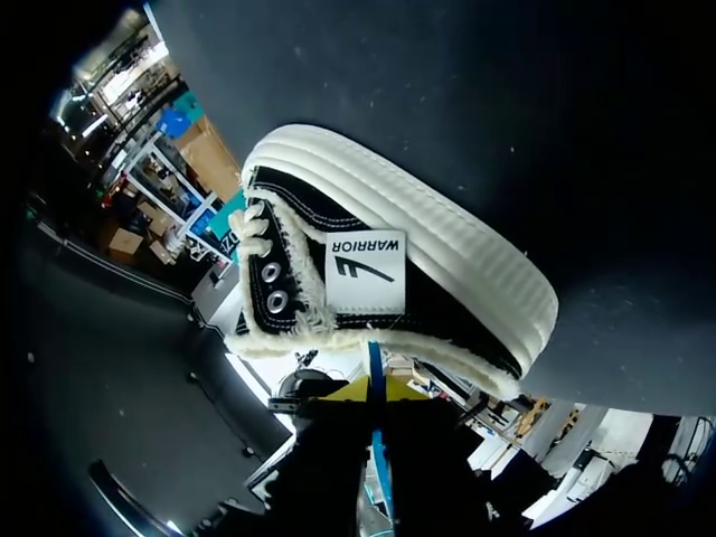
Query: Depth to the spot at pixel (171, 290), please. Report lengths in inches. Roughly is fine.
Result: From where the picture was taken, the spot at pixel (171, 290) is about 113 inches away.
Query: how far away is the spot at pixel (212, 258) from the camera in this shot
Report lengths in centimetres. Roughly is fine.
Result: Measured from the camera, the spot at pixel (212, 258) is 311 centimetres away.
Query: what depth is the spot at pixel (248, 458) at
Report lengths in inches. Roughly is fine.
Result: The z-distance from the camera to the spot at pixel (248, 458) is 96 inches.
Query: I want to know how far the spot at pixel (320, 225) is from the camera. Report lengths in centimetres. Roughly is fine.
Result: From the viewpoint of this photo, the spot at pixel (320, 225) is 11 centimetres away.
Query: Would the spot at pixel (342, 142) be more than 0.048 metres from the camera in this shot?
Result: yes
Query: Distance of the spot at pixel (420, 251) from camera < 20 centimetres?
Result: yes
